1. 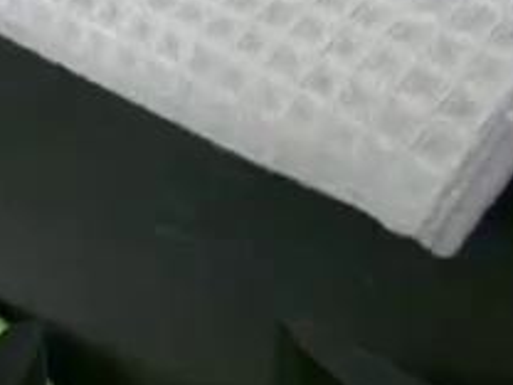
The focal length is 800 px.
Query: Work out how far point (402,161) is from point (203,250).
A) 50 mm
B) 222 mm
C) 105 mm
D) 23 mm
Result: A
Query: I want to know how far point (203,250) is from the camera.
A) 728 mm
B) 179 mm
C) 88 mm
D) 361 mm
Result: B
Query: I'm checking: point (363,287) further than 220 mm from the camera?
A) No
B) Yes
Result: A
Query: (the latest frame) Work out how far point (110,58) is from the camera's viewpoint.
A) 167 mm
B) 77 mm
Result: A
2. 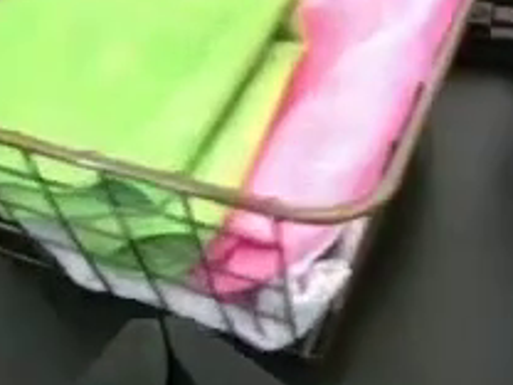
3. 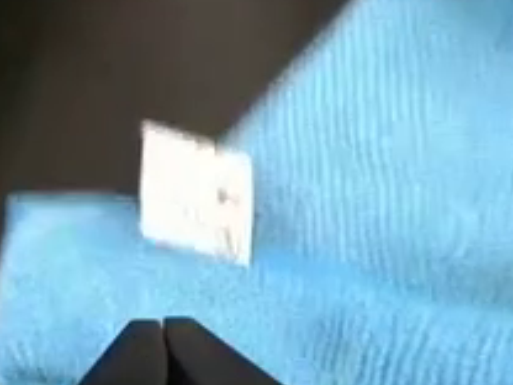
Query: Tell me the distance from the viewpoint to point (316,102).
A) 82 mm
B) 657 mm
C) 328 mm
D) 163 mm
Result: D
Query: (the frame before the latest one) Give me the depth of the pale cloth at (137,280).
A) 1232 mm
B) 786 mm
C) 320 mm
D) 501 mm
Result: C
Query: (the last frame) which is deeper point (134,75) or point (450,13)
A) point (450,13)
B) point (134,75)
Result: B
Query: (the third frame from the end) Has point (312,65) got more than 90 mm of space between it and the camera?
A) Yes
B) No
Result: A
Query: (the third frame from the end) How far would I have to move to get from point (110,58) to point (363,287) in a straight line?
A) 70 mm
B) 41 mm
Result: A
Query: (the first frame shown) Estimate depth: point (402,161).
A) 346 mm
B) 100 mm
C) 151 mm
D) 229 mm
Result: C
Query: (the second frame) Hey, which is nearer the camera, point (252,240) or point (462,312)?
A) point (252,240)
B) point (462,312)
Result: A
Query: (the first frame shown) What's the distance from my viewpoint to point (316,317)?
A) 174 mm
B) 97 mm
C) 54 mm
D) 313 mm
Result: A
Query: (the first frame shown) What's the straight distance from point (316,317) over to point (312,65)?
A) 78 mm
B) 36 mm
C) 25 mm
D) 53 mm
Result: D
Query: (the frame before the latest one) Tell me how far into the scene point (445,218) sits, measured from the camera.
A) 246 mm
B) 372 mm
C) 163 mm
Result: B
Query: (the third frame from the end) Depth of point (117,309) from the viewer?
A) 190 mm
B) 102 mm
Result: A
